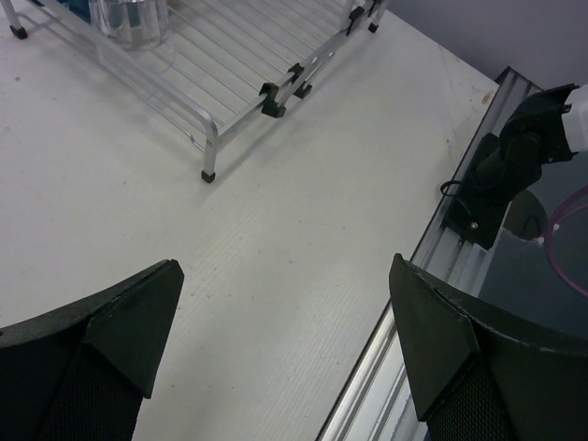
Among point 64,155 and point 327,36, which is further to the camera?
point 327,36

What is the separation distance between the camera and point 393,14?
2.180 feet

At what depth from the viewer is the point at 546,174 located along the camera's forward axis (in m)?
0.571

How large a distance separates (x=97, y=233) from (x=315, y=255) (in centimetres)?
22.8

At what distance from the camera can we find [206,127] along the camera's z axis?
0.353 metres

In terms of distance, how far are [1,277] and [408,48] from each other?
2.150 ft

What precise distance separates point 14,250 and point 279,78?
1.233ft

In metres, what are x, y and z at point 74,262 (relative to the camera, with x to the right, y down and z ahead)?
(-0.210, 0.040, 0.349)

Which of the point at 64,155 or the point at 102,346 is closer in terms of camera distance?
the point at 102,346

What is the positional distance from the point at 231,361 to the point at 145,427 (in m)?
0.087

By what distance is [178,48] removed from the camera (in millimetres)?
496

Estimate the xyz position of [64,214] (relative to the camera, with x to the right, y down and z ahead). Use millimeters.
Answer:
(-229, -6, 366)

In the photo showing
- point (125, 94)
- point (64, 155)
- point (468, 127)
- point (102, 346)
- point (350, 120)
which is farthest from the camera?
point (468, 127)

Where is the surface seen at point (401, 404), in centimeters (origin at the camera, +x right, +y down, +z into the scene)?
(10.9, 18.7, 36.4)

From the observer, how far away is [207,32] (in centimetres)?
52.2

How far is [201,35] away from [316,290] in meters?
0.392

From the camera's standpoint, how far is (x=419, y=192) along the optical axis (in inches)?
19.43

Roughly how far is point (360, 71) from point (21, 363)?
0.587 metres

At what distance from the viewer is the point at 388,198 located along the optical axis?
0.476 meters

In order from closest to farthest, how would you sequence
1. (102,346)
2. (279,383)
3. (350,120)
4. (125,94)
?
(102,346)
(279,383)
(125,94)
(350,120)

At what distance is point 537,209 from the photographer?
0.528 meters

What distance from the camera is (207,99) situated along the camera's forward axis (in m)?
0.470

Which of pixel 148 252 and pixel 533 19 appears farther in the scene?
pixel 533 19
